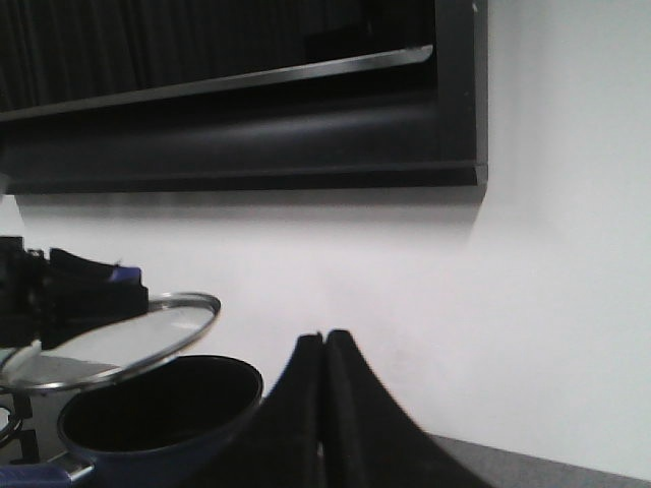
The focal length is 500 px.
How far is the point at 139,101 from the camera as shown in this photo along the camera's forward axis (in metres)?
0.67

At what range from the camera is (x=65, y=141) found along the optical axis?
2.501 ft

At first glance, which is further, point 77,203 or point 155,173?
point 77,203

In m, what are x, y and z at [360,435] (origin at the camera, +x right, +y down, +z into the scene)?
(0.005, 0.027, 0.067)

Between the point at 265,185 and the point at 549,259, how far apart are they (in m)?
0.32

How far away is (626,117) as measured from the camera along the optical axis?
46.4 centimetres

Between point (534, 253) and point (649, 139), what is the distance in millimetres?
144

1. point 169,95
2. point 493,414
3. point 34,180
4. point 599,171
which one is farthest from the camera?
point 34,180

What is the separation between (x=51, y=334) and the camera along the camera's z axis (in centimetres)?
34.3

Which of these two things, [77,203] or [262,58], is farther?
[77,203]

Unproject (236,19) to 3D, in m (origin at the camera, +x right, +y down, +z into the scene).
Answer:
(-0.101, -0.251, 0.596)

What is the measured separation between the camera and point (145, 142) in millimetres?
682

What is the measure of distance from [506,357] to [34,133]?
2.488 ft

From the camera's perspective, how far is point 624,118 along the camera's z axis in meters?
0.47

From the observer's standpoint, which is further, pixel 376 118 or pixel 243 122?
pixel 243 122

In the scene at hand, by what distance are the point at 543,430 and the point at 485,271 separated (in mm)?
182

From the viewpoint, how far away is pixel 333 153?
0.55m

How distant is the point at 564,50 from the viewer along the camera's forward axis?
0.47 metres

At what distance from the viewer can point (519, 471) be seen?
1.737 ft

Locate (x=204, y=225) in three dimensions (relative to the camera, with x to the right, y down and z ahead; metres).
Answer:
(-0.168, -0.010, 0.718)

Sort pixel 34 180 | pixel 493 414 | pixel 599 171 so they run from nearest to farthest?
pixel 599 171
pixel 493 414
pixel 34 180

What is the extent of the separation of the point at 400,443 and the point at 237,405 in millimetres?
451

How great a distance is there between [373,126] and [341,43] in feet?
0.33
